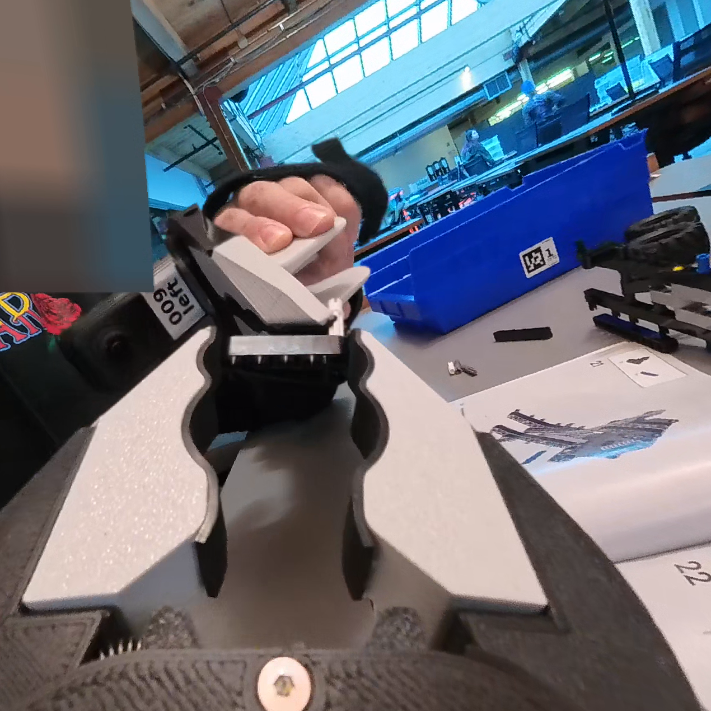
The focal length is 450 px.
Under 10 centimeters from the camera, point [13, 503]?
Yes
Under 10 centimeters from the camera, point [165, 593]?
Yes
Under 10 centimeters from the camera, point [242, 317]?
No
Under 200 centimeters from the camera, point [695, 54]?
No
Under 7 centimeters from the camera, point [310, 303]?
No
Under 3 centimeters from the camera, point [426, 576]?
No
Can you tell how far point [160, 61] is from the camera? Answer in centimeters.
Roughly 443.4 centimeters
